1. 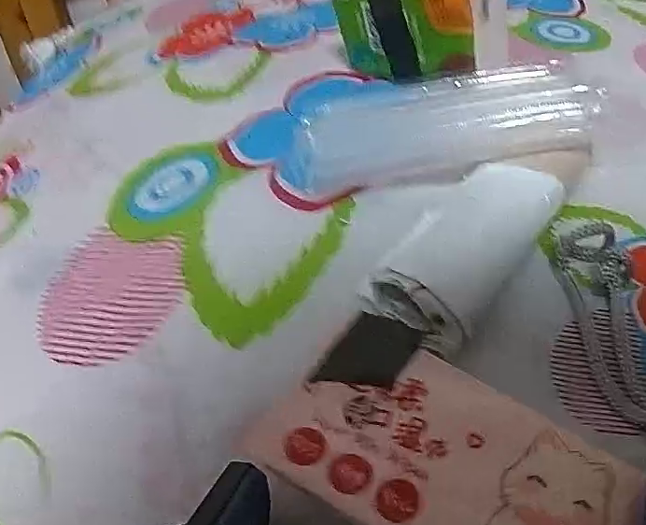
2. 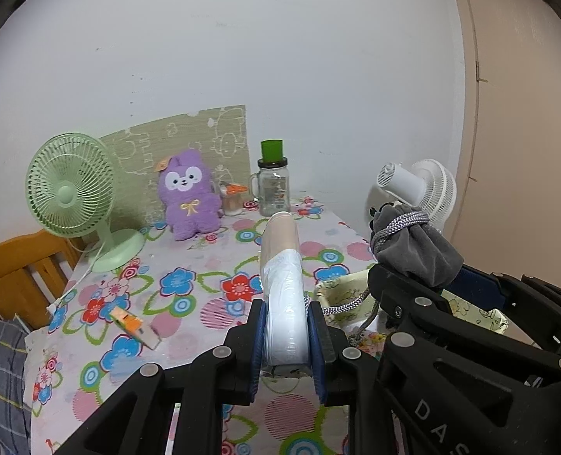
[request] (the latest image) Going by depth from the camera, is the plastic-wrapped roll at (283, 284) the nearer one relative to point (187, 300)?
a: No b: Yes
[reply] b: Yes
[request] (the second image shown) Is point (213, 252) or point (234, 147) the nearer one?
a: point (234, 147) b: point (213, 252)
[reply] b: point (213, 252)
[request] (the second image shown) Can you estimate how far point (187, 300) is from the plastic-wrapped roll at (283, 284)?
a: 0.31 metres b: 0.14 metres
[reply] a: 0.31 metres
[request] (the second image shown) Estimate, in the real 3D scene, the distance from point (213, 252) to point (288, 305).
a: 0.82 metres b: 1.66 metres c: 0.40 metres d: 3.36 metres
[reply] c: 0.40 metres
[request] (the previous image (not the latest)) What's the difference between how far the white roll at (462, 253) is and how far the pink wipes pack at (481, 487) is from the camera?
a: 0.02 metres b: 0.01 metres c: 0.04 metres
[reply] c: 0.04 metres
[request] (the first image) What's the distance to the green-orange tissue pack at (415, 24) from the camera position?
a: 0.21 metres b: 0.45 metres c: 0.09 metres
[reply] a: 0.21 metres
